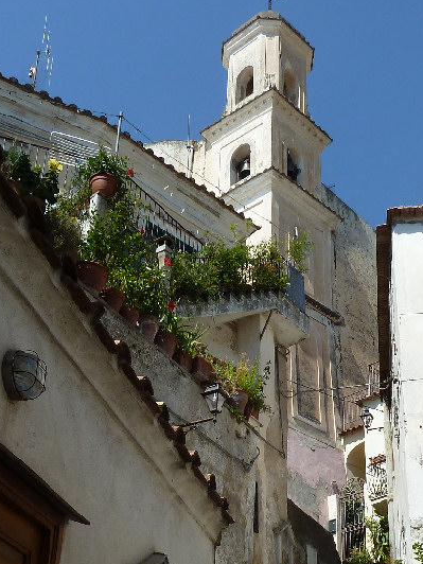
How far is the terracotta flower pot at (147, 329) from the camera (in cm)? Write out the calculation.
Endpoints: (151, 314), (151, 341)
Physical size ≈ 34.3 cm
Size in pixels = 341 - 314 = 27 px
Focal length ≈ 910 px
Distance = focal length · physical size / size in pixels = 910 · 34.3 / 27 = 1156.0 cm
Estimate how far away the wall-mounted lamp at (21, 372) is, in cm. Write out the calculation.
Endpoints: (23, 350), (23, 401)
Physical size ≈ 25.2 cm
Size in pixels = 401 - 350 = 51 px
Distance = focal length · physical size / size in pixels = 910 · 25.2 / 51 = 449.6 cm
